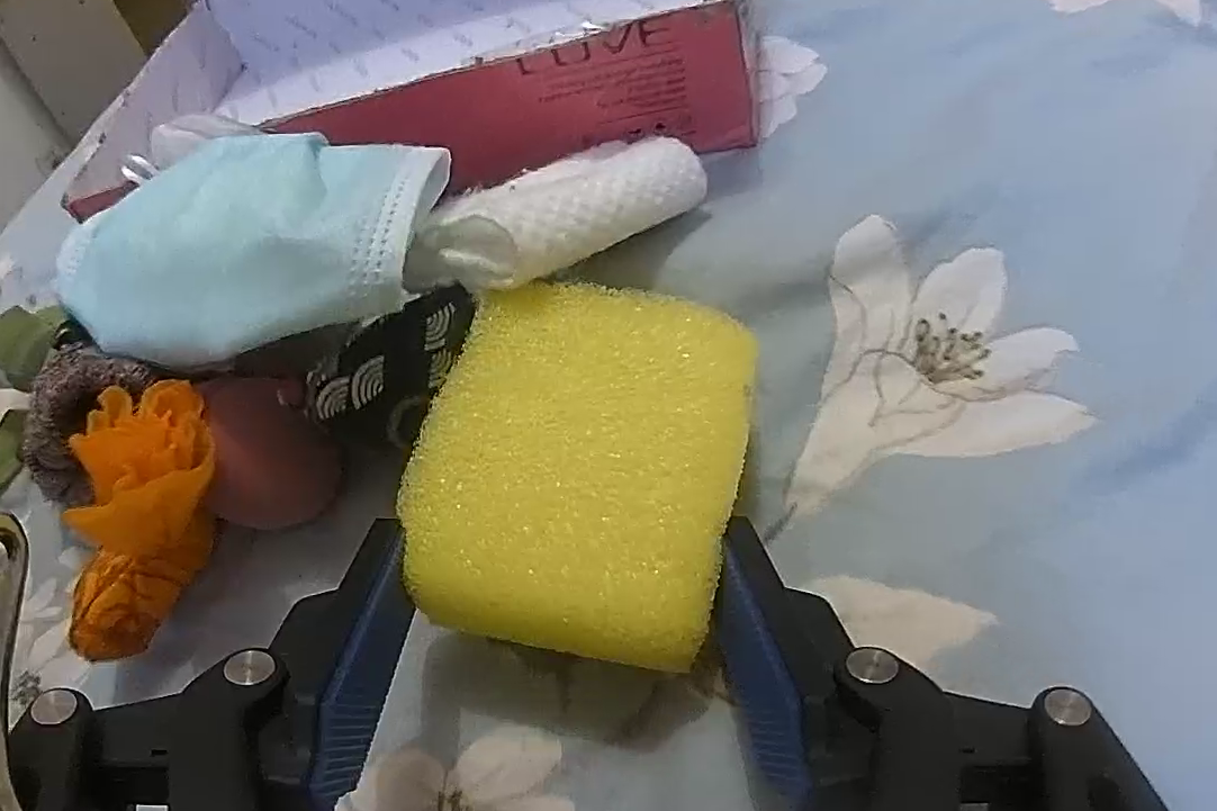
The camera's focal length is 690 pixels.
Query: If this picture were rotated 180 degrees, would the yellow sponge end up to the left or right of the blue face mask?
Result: left
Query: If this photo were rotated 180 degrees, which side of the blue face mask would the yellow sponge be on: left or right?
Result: left
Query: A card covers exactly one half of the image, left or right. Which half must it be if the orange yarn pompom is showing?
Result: right
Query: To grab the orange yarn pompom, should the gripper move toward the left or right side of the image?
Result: left
